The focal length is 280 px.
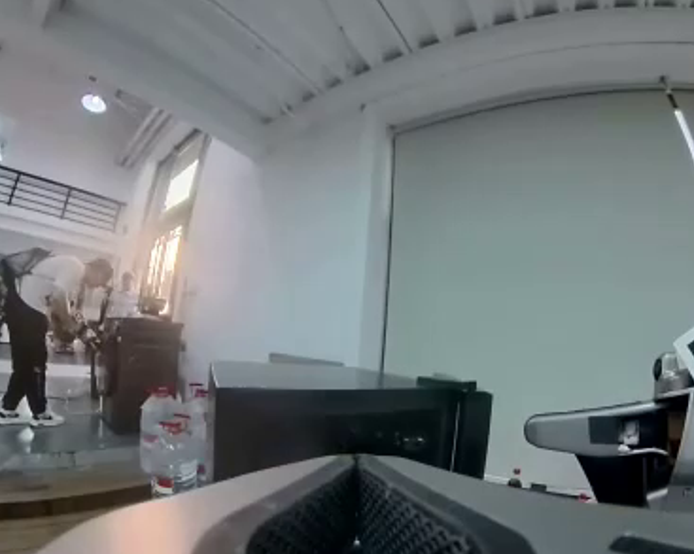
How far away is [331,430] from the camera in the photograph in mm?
373

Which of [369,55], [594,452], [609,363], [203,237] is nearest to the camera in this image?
[594,452]

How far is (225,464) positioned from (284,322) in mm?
1665

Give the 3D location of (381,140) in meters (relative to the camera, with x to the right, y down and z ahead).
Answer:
(0.240, -0.994, 2.013)

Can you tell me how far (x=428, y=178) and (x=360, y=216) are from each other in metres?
0.561

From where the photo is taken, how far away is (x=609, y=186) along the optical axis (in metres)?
1.232

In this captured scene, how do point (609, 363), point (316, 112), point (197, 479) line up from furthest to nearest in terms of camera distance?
point (316, 112)
point (197, 479)
point (609, 363)

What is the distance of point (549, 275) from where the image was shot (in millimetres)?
1332

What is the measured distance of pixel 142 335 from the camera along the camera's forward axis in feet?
6.354

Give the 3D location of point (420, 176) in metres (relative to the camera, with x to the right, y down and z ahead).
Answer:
(0.503, -0.702, 1.931)

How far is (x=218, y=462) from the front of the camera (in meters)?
0.295

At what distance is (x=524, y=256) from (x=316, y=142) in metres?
1.765

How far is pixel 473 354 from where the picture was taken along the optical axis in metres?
1.447

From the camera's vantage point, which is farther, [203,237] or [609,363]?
[203,237]

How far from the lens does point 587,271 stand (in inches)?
48.13

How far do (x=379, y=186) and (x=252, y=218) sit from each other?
1.212m

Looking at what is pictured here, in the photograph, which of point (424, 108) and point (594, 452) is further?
point (424, 108)

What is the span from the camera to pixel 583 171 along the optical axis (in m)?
1.335

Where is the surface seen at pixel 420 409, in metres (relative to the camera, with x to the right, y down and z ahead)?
(0.128, 0.227, 0.450)

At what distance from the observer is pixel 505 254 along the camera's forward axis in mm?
1490

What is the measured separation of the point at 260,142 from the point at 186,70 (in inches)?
35.86

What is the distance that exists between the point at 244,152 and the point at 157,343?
1898mm

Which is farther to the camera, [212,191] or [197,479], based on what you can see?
[212,191]
